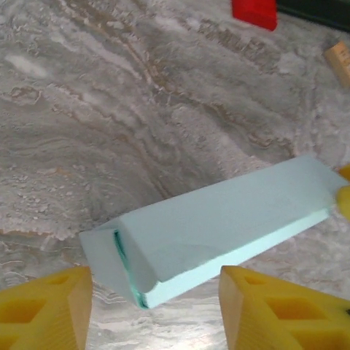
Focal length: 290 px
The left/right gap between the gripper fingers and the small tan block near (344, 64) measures 26.5 cm right.
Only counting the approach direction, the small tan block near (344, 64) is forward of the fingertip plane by 35.9 cm.
